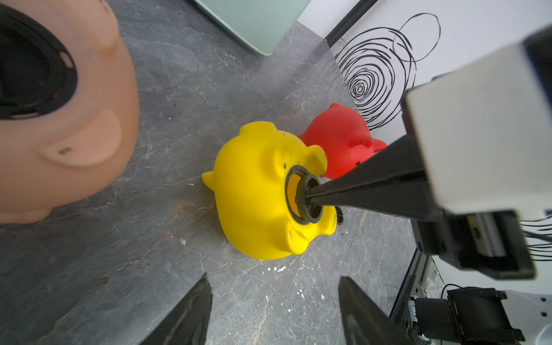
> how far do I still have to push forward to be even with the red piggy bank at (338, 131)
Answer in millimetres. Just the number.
225
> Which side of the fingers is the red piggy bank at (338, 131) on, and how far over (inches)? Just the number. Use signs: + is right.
+3.8
